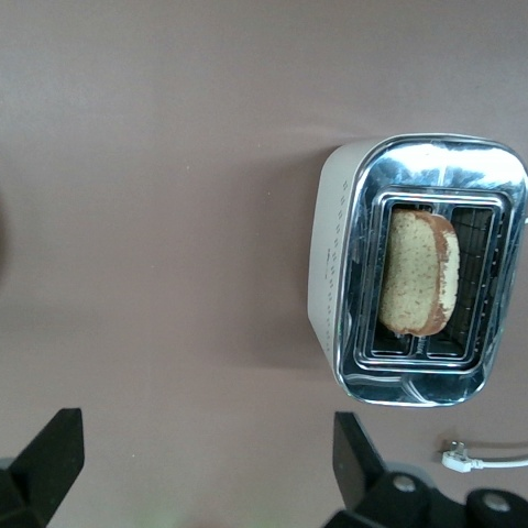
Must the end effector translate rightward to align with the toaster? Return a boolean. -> true
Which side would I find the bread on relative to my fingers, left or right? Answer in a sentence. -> The answer is right.
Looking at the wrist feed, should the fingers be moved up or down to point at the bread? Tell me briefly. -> Up, in its own frame.
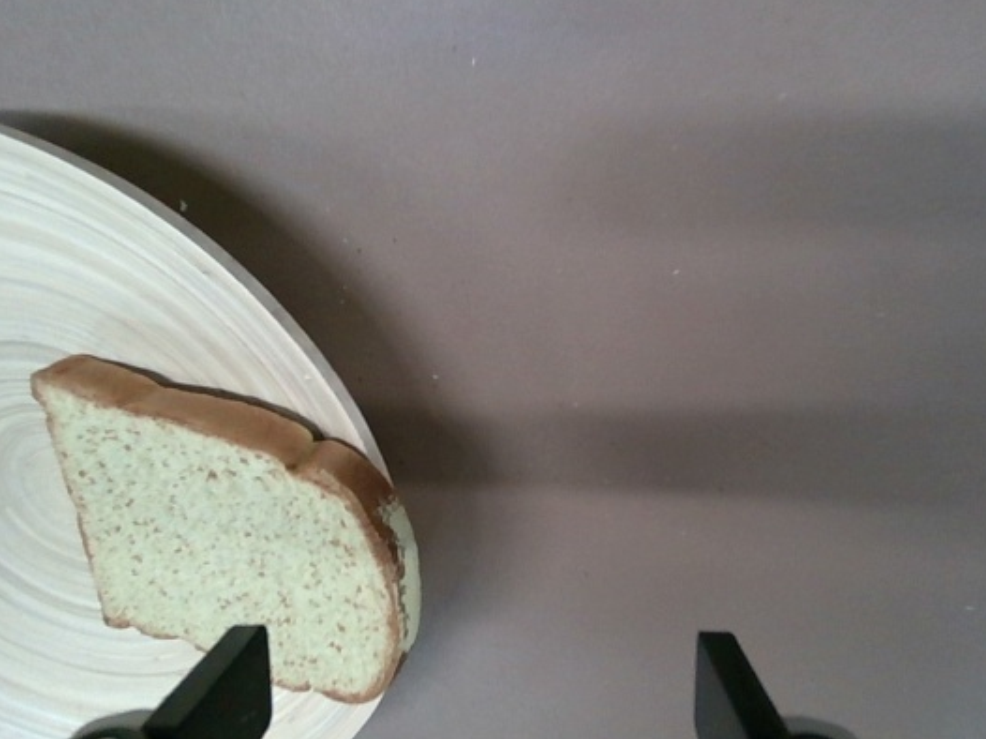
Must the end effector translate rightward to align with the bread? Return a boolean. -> false
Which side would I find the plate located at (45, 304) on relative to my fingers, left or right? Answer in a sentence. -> The answer is left.
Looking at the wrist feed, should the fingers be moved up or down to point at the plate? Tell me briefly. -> Up, in its own frame.
